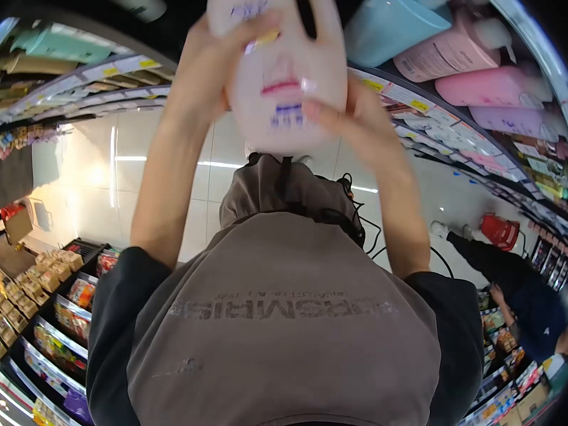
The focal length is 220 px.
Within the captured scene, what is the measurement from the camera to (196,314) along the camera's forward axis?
0.179 m

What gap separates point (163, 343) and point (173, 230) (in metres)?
0.157

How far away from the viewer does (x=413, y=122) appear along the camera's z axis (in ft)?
1.867

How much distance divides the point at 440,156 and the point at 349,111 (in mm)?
1054

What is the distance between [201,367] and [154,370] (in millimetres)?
41

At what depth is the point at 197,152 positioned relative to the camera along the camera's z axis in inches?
8.71

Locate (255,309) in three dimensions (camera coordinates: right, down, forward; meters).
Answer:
(-0.026, 0.091, 0.192)

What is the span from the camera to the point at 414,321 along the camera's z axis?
18.8cm

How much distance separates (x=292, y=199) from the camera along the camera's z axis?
39.4 centimetres

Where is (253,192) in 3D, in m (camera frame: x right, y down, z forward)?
(-0.060, -0.040, 0.431)

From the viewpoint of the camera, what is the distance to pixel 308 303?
206 millimetres

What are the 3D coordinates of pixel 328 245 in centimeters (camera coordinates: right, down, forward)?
(6.2, 4.5, 29.5)

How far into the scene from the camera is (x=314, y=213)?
0.389m

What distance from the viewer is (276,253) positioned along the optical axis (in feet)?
0.875

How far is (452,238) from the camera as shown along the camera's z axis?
142.0cm
